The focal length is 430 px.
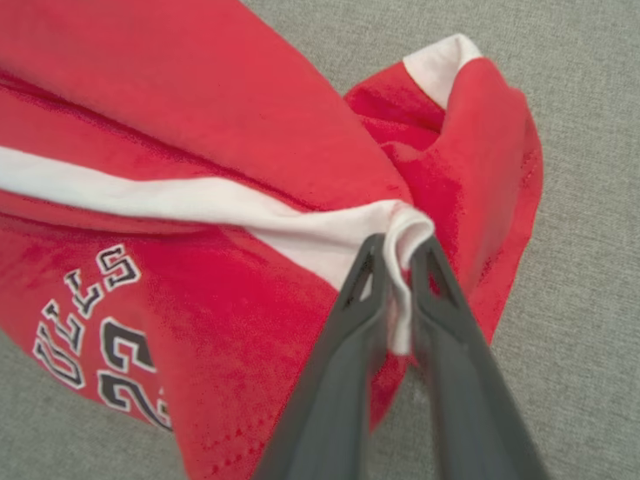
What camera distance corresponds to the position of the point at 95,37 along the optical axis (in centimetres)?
13.8

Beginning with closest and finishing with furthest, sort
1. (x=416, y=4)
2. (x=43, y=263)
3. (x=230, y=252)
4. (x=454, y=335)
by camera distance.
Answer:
(x=454, y=335), (x=230, y=252), (x=43, y=263), (x=416, y=4)

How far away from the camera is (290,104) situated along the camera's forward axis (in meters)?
0.128

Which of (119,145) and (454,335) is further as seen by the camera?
(119,145)

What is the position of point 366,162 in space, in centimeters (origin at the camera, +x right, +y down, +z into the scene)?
(1.3, -2.1, 11.6)

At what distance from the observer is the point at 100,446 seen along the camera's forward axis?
0.574 feet

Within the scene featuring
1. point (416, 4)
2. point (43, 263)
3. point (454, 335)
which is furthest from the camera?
point (416, 4)

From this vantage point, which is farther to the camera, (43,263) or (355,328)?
(43,263)

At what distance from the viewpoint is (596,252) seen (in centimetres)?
15.6

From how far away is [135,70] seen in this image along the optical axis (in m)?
0.133

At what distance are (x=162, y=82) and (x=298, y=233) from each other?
64 millimetres

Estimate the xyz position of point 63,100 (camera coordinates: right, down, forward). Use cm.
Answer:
(-7.7, -4.3, 13.8)

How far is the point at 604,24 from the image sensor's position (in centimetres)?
19.0

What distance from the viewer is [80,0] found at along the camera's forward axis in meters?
0.143

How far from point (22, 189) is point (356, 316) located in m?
0.114

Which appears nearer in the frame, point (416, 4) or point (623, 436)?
point (623, 436)

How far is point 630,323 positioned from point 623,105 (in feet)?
0.326

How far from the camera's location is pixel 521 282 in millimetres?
158

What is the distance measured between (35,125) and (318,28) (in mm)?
134

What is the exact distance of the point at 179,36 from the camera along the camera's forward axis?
0.457 ft

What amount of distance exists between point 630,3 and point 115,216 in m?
0.259

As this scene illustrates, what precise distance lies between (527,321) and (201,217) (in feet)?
0.394

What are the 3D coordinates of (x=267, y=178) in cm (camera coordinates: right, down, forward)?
(-1.4, -1.7, 11.9)
